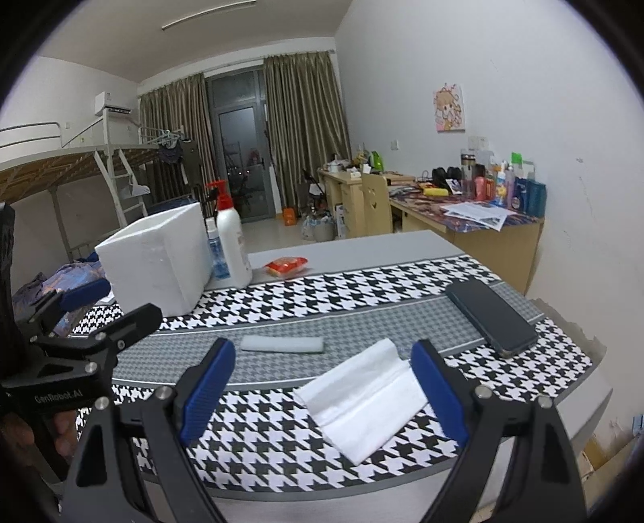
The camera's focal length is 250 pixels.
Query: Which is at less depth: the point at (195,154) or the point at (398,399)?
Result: The point at (398,399)
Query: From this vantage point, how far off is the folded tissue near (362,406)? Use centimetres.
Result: 20.5 centimetres
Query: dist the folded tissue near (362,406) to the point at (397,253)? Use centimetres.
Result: 36.9 centimetres
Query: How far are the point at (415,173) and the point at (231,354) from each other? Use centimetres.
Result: 205.6 centimetres
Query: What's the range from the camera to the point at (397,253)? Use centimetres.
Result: 51.0 centimetres
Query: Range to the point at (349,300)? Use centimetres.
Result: 37.4 centimetres
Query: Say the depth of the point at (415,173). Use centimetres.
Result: 179.9 centimetres
